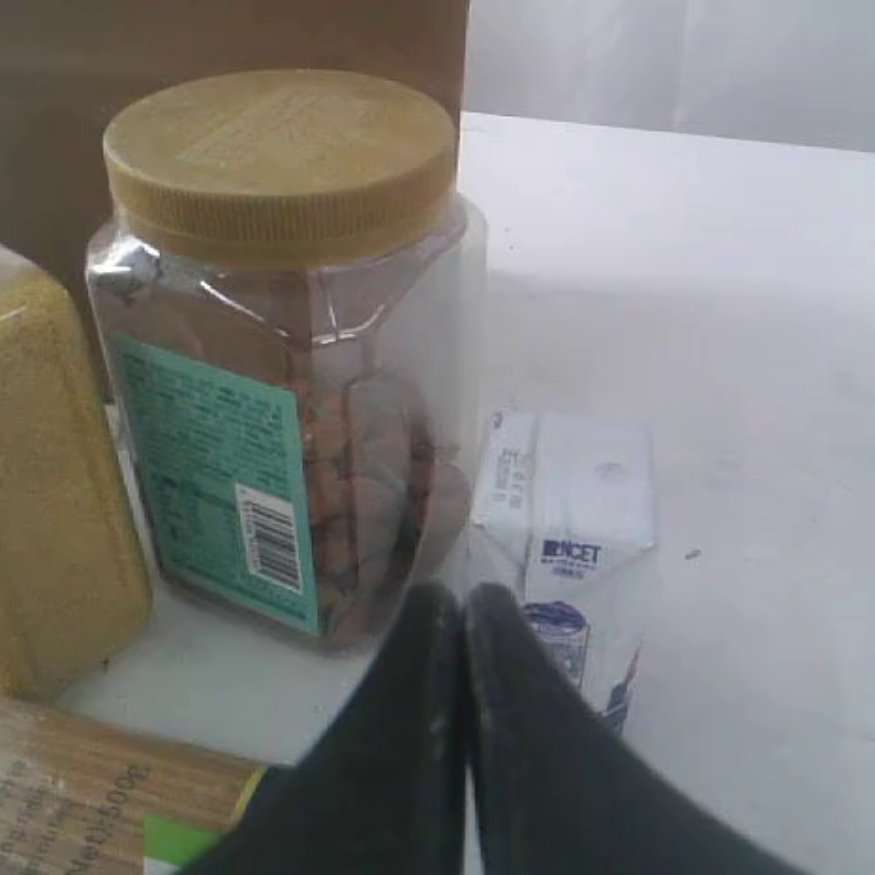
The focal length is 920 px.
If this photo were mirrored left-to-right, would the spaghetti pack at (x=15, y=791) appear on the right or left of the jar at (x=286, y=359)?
right

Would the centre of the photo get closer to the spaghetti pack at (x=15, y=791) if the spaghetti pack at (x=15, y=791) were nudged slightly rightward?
yes

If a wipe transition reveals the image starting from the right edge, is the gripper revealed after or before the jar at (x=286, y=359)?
before

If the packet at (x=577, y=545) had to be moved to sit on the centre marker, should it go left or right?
left

